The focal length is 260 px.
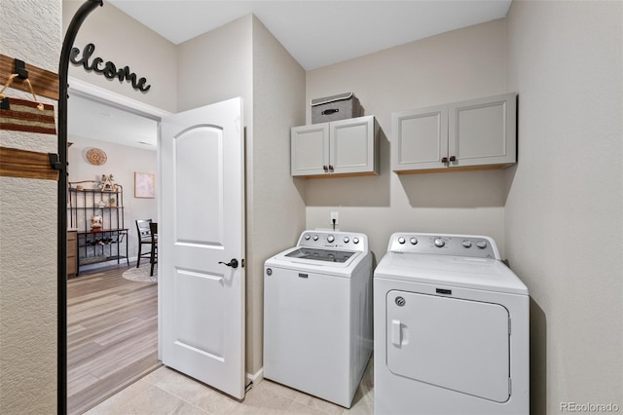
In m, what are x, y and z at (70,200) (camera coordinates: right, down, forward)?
(-4.49, -0.14, 4.88)

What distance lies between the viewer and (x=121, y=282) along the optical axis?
167 inches

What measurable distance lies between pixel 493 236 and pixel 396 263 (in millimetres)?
888

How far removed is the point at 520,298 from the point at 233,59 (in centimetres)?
233

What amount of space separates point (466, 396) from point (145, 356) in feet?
8.05

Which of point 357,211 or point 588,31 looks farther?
point 357,211

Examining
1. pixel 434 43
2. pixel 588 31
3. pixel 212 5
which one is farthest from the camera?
pixel 434 43

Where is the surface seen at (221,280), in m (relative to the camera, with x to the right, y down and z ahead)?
(-0.63, 0.51, 1.84)

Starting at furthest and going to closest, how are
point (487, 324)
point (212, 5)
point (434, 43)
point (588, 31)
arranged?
point (434, 43) > point (212, 5) > point (487, 324) > point (588, 31)

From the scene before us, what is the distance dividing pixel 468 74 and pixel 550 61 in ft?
3.15

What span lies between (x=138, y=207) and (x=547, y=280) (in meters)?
7.07

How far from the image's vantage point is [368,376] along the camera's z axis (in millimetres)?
2014

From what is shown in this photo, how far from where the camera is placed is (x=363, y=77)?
7.93ft

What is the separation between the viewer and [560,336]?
1.11 metres

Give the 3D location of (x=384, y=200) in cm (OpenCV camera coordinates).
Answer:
(64, -6, 233)

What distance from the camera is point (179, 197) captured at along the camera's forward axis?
203 centimetres

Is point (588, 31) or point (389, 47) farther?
point (389, 47)

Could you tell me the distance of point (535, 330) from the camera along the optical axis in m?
1.40

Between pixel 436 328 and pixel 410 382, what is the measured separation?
35 cm

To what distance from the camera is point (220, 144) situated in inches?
72.6

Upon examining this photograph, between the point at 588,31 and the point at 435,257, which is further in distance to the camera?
the point at 435,257

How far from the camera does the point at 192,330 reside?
6.50 feet

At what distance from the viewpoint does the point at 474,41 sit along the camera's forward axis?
6.66ft
